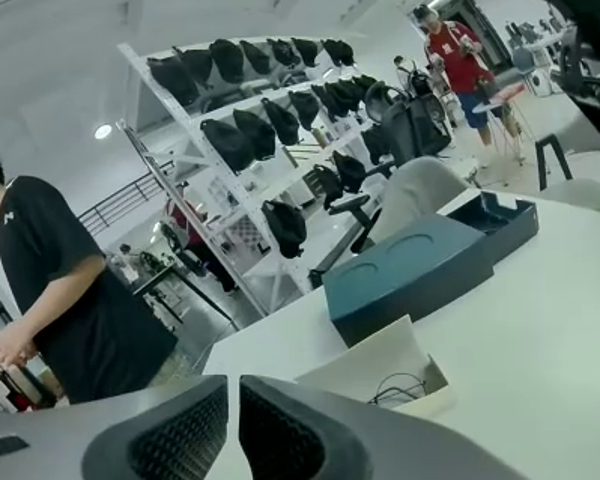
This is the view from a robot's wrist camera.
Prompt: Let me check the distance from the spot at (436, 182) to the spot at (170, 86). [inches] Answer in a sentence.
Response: The direct distance between the spot at (436, 182) and the spot at (170, 86) works out to 46.5 inches.

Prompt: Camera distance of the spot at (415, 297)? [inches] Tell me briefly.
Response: The scene depth at the spot at (415, 297) is 12.4 inches.

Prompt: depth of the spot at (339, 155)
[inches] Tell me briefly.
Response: The spot at (339, 155) sits 52.7 inches from the camera.

